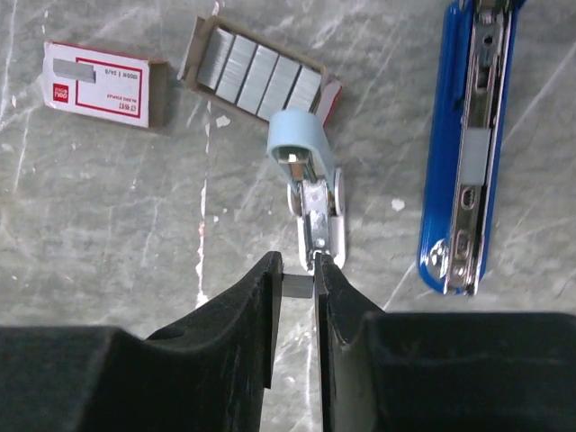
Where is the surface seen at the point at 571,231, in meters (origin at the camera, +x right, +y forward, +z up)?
(0.153, 0.200, -0.009)

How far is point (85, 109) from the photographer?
23.6 centimetres

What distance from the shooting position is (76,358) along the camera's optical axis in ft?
0.11

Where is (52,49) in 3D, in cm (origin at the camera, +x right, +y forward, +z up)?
(-13.5, 23.1, 9.5)

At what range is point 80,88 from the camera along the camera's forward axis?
233mm

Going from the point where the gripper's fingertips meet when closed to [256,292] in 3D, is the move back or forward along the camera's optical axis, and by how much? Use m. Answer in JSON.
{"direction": "back", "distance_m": 0.046}

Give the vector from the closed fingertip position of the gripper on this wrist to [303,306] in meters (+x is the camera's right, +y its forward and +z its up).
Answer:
(0.006, 0.102, -0.040)

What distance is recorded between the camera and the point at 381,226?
0.739 ft

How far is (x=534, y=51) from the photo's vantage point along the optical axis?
18.3 cm

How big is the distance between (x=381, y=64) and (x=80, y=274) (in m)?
0.25

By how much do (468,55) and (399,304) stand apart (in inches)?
5.64

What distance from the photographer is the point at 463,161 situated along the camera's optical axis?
179 mm

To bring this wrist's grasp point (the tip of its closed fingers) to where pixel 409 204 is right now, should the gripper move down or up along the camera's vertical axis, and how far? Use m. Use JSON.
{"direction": "up", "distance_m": 0.024}

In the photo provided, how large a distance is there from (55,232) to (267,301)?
23.0cm

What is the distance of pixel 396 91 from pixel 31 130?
0.776ft

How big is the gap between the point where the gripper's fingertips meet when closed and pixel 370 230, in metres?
0.09

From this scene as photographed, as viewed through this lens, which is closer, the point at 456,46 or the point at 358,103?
the point at 456,46

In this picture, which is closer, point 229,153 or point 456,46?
point 456,46

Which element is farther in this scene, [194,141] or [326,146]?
[194,141]

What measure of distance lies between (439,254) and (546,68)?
107 mm

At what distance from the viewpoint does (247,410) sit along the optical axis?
0.08 m

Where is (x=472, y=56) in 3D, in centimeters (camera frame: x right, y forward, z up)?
(8.1, 16.5, 7.0)

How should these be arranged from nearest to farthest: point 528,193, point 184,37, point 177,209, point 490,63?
point 490,63 → point 528,193 → point 184,37 → point 177,209

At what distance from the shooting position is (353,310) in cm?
8.7

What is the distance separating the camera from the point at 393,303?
0.24 metres

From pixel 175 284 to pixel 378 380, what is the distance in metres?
0.26

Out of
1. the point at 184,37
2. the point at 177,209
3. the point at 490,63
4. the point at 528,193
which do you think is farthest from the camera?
the point at 177,209
